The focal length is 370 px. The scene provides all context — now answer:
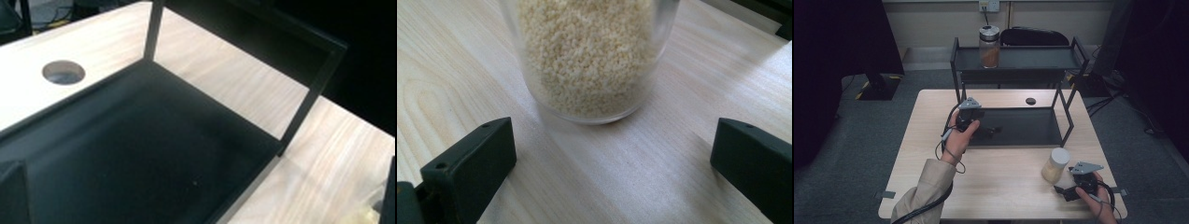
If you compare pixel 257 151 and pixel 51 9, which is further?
pixel 51 9

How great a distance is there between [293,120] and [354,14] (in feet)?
0.881

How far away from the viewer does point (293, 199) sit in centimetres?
33.6

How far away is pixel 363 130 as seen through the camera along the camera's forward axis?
0.448 m

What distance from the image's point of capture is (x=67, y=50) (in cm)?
43.3

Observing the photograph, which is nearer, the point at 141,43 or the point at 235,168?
the point at 235,168

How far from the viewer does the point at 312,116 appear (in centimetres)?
44.3

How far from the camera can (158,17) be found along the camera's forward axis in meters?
0.405

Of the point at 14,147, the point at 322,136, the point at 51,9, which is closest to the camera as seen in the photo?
the point at 14,147

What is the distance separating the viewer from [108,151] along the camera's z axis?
315 millimetres

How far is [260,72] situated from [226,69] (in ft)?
0.155

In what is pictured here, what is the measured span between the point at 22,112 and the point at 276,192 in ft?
0.806

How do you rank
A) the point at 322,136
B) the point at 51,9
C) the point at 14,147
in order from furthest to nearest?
the point at 51,9 > the point at 322,136 > the point at 14,147

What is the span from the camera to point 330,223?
32.5cm

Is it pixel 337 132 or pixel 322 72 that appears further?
pixel 337 132

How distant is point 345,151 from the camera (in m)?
0.410

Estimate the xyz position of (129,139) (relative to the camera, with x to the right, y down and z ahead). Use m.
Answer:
(-0.062, 0.025, 0.332)

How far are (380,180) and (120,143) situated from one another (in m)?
0.265

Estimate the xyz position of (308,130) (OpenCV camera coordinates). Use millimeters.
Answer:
(122, 22, 420)

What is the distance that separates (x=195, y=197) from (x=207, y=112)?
0.116m

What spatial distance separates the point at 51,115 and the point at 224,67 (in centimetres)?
23.5

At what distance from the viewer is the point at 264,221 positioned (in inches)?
12.14

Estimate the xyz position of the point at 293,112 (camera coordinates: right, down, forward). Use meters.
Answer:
(0.110, 0.001, 0.442)
